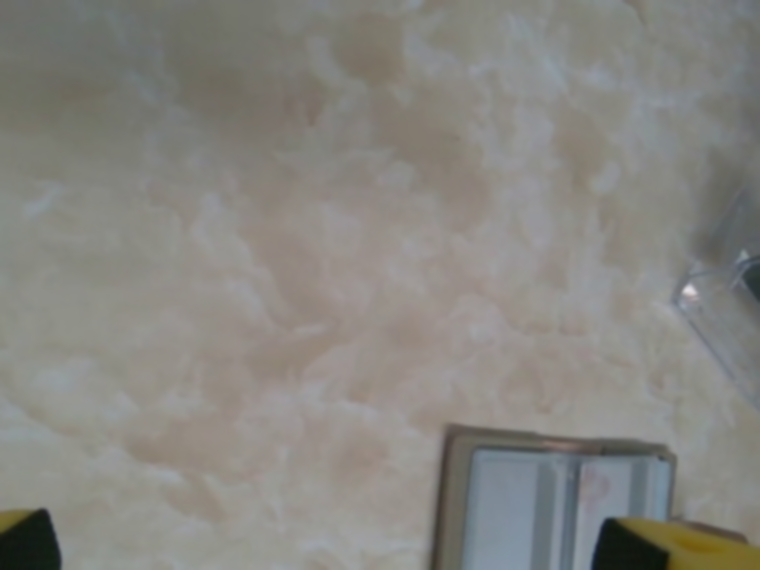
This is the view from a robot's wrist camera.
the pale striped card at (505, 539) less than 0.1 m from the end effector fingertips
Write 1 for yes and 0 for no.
0
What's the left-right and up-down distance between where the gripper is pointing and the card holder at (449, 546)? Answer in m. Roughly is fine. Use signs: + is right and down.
(0.06, 0.13)
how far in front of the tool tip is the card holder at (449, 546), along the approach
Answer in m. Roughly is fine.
0.13
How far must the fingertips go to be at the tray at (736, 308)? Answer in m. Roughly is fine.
0.37
